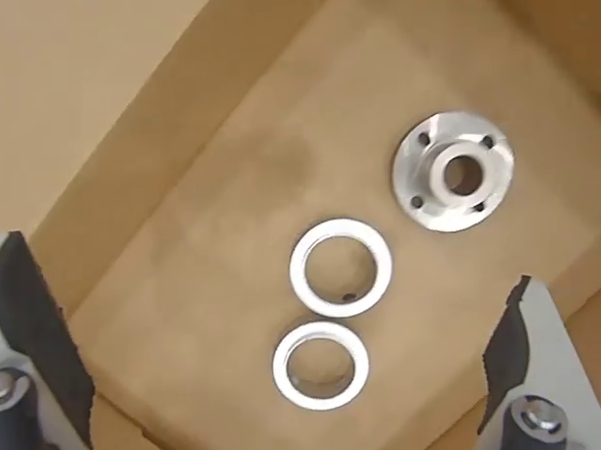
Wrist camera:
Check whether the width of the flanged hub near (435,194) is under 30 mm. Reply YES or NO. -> NO
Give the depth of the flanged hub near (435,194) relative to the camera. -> Looks like 211 mm.
